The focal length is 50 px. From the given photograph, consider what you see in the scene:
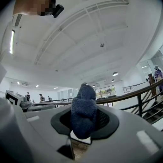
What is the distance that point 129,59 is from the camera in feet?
7.308

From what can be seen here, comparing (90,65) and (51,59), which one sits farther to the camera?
(90,65)

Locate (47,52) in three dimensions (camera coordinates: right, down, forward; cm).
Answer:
(-195.8, -161.4, 223.4)

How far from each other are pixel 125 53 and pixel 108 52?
1.370m

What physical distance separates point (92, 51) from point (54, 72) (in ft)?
11.113

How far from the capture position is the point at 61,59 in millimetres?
3055

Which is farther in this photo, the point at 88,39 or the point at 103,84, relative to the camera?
the point at 103,84

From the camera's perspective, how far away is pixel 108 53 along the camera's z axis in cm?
283.4

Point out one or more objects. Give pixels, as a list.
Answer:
- cloth [84, 111]
- handrail [142, 91]

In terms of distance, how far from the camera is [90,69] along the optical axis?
4.714m

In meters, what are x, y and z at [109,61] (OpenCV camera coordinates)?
(2.584, -1.800, 3.755)

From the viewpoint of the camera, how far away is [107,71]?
203.95 inches

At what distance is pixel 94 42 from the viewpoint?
6.932ft

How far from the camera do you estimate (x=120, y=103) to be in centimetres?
158.0

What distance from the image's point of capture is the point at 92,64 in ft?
13.211

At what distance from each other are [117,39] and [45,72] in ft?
17.390

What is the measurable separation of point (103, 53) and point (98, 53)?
0.351 metres

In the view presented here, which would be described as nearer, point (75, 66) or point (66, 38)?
point (66, 38)
